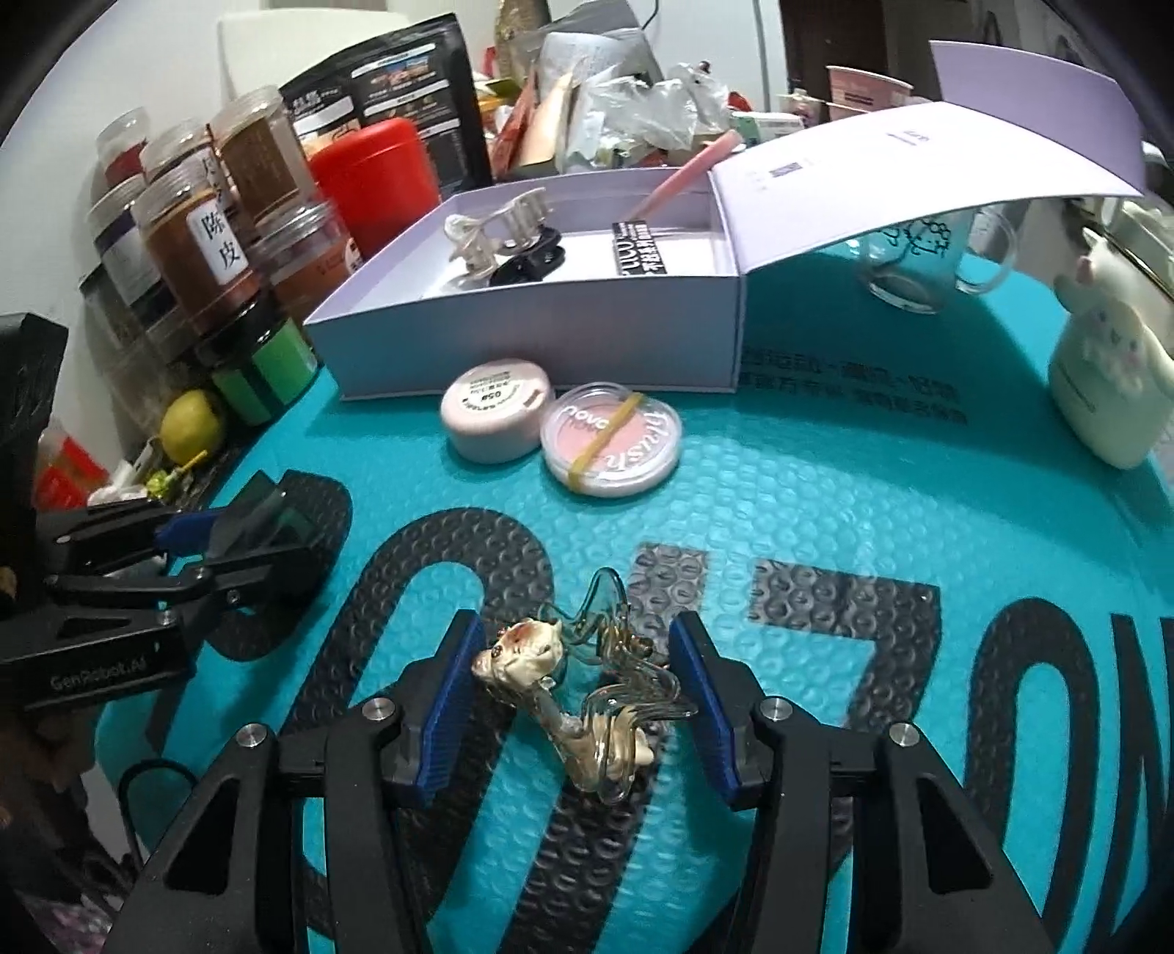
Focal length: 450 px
(1) Going left to right through the image, is the pink round compact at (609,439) the first of the pink round compact and the box lid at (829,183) you would count?
Solution: Yes
(2) Would swinging the camera left bring the box lid closer to the middle of the image?
Solution: No
(3) Suppose the photo is turned upside down. Does the box lid end up nearer the top than the pink round compact?
Solution: No
